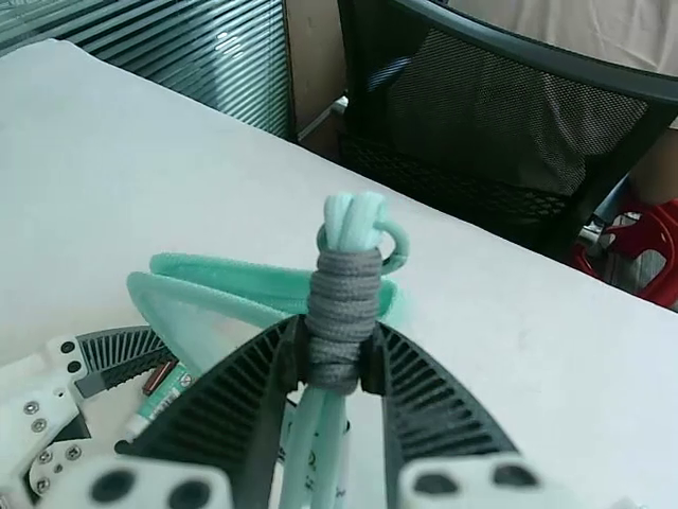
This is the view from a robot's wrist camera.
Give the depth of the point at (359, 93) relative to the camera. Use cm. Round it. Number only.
82

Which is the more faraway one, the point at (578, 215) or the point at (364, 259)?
point at (578, 215)

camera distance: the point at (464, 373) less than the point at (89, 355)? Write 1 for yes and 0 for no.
0

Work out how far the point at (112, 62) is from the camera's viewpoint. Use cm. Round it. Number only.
89

